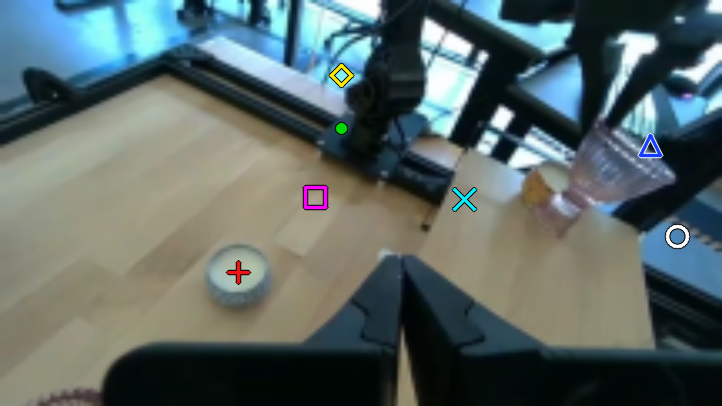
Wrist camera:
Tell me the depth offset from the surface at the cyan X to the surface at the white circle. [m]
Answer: 1.861 m more distance.
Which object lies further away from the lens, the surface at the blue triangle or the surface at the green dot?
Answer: The surface at the green dot.
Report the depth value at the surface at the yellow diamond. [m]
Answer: 2.394 m from the camera.
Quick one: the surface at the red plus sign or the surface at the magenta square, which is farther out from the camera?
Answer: the surface at the magenta square
